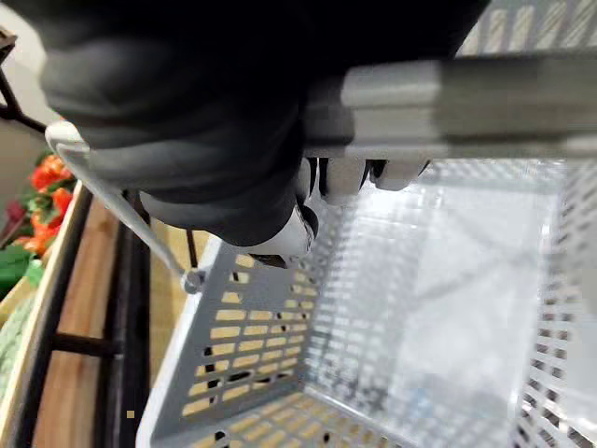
The surface at x=313, y=343 or the surface at x=121, y=188, which one's closer? Reply in plain English.
Looks like the surface at x=121, y=188.
Depth of the surface at x=413, y=215 from the viewer? Reply in plain English.
Estimated at 312 mm.
How far apart are the surface at x=121, y=188 and the surface at x=413, y=215 in real space, point to point? Reply in plain English.
Around 307 mm.
Tell me which of the surface at x=174, y=426 and the surface at x=349, y=172 is more distant from the lens. Reply in plain English.
The surface at x=174, y=426 is further.
